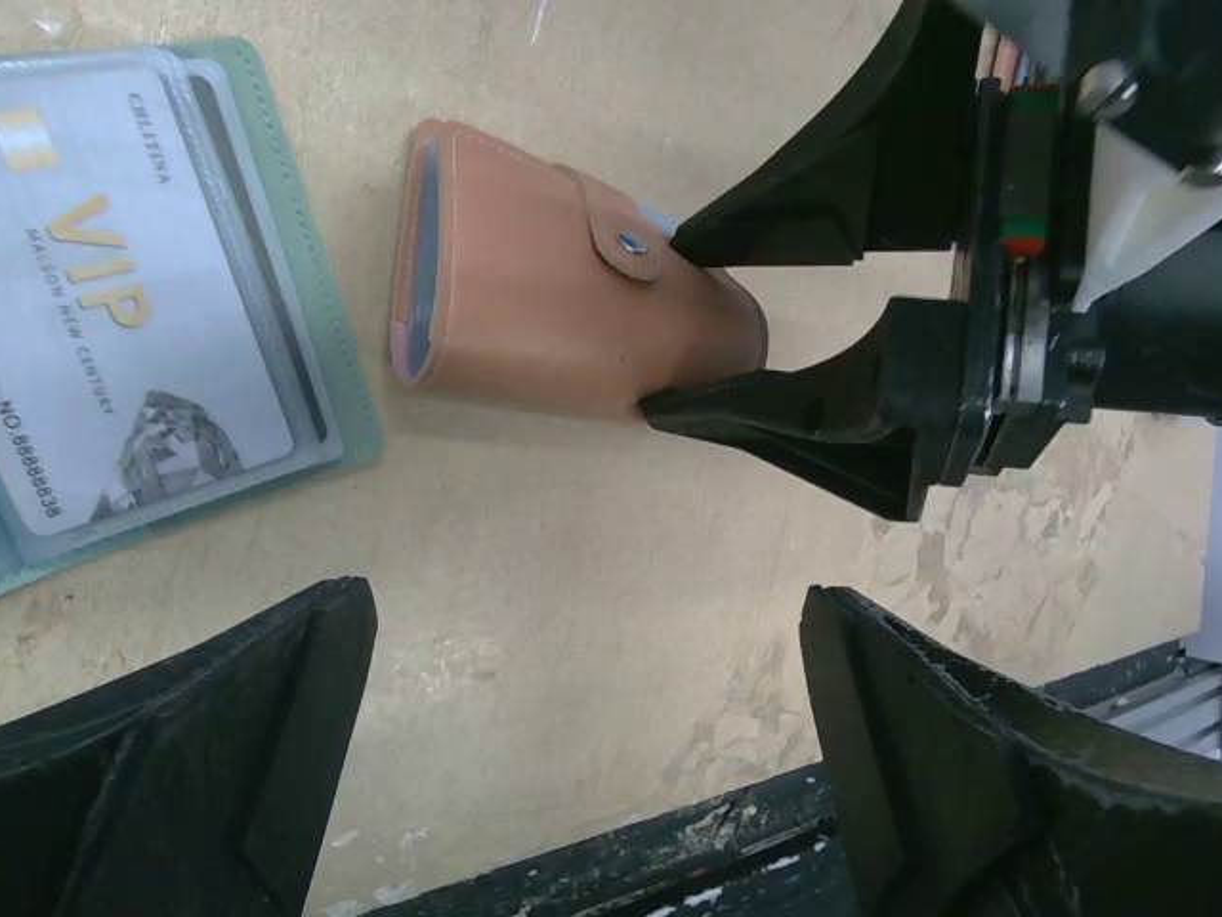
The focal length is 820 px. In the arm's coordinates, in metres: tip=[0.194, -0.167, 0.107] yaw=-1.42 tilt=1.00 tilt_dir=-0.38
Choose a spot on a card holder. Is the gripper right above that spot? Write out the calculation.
Card holder: at (558, 316)
Spot straight below the gripper: (375, 543)
Error right in the image ≈ 0.029 m
Error up in the image ≈ 0.060 m
Image right, in the arm's axes = (cos(yaw), sin(yaw)) = (cos(-1.42), sin(-1.42)) = (0.150, -0.989)
Image up, in the arm's axes = (-sin(yaw), cos(yaw)) = (0.989, 0.150)
Move = error right × image right + error up × image up = 0.029 × (0.150, -0.989) + 0.060 × (0.989, 0.150) = (0.064, -0.020) m
Target = tip + move = (0.194, -0.167) + (0.064, -0.020) = (0.258, -0.187) m
Distance to move = √(0.064² + (-0.020)²) = 0.067 m
Lined up (within 0.02 m)? 0.067 ≥ 0.02, so no
